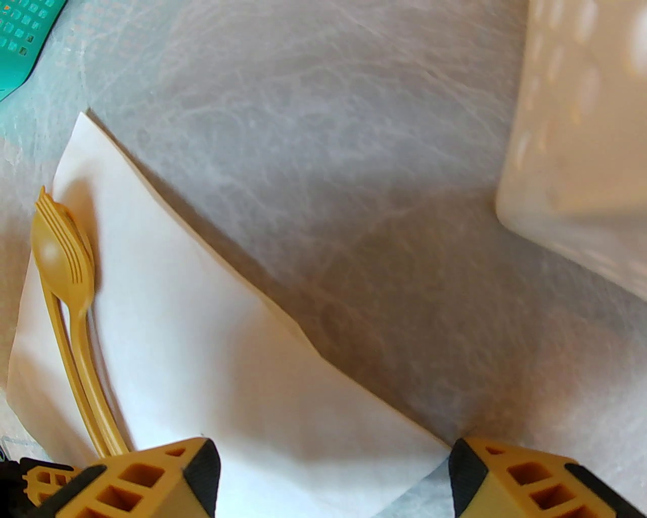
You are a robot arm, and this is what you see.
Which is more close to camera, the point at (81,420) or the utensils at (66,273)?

The utensils at (66,273).

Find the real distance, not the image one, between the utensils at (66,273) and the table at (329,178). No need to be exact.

About 11 cm.

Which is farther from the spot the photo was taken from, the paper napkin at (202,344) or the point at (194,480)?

The paper napkin at (202,344).

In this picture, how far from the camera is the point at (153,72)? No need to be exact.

About 10 cm.

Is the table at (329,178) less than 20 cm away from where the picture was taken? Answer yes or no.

Yes.

